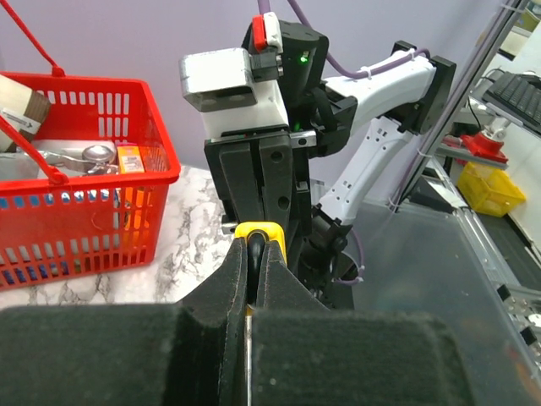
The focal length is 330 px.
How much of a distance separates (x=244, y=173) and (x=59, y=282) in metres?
0.489

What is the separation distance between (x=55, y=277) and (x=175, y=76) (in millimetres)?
497

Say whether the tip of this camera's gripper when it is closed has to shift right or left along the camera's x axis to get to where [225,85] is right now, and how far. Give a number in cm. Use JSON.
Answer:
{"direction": "left", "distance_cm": 2.1}

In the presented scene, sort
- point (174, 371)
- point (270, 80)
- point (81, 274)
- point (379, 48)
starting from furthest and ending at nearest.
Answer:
point (379, 48), point (81, 274), point (270, 80), point (174, 371)

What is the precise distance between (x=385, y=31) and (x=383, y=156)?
30.8cm

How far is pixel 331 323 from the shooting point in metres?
0.033

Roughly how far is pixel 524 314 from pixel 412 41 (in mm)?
651

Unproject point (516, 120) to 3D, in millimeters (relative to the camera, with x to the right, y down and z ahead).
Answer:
(493, -175, 660)

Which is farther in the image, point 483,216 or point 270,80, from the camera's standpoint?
point 483,216

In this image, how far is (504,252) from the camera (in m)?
2.370

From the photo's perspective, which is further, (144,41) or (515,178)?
(515,178)

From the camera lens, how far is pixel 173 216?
72.2 centimetres

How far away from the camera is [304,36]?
10.36 inches

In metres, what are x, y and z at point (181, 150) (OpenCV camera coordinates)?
(-0.247, -0.152, 0.894)

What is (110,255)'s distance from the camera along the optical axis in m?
0.540

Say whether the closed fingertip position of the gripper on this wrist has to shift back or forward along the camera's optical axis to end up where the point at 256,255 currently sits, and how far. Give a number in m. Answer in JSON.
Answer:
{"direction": "back", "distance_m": 0.024}

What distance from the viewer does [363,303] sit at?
665 mm

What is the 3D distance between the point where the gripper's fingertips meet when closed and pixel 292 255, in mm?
119

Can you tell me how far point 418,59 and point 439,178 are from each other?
2.629ft

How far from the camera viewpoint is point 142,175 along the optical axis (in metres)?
0.442

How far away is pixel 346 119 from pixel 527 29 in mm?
3194

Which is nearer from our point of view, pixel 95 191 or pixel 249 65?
pixel 249 65

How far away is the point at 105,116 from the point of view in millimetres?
655

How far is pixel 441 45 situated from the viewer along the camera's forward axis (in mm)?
689

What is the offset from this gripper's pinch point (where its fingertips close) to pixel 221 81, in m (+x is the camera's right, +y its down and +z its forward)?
(-0.023, -0.090, 0.038)

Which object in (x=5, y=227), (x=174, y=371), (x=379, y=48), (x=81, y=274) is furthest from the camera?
(x=379, y=48)

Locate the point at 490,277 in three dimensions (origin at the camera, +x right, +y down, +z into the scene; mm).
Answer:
(542, 174, 815)
